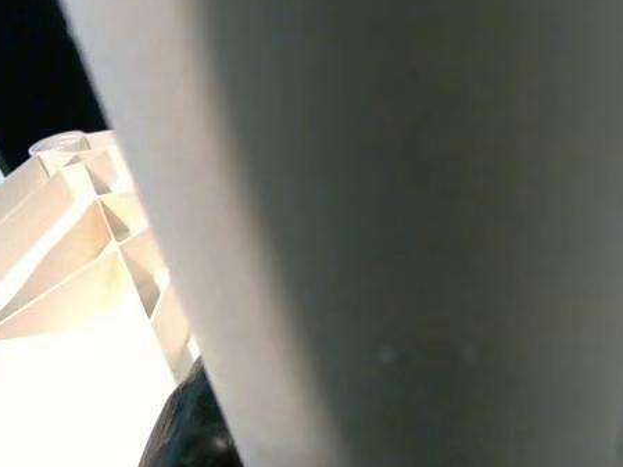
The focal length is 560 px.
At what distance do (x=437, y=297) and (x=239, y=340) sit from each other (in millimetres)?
20

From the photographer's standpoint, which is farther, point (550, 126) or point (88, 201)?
point (88, 201)

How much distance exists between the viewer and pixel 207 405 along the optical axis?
68mm

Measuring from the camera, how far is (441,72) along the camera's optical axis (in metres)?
0.038

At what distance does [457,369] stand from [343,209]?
1.9 cm

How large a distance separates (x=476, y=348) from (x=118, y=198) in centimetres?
35.0

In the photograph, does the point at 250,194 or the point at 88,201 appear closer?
the point at 250,194

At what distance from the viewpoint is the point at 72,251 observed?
31.6 centimetres

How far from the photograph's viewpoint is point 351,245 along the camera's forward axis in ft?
0.147

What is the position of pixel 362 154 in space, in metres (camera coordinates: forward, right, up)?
(0.041, 0.004, 0.006)

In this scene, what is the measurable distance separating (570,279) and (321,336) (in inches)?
0.86

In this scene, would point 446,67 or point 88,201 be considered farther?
point 88,201

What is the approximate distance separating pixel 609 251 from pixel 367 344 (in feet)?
0.073

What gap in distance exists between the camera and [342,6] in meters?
0.037

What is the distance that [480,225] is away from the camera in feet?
0.142

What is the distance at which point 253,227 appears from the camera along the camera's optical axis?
4.7cm

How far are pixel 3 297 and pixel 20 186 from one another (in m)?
0.109

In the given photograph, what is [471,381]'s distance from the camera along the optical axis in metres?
0.050

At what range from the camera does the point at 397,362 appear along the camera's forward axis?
0.164ft

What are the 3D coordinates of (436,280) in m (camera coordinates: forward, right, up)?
(0.045, 0.010, -0.004)

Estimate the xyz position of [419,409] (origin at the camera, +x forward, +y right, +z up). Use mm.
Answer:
(53, 10, -16)
